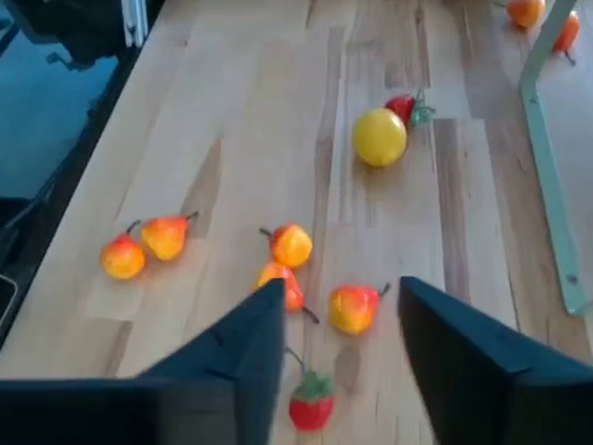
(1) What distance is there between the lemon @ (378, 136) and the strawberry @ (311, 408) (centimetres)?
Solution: Approx. 19.9cm
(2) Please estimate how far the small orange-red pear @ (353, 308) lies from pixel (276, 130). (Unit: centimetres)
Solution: Approx. 19.2cm
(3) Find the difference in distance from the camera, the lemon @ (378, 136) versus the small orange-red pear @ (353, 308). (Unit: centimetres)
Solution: Approx. 6.0cm
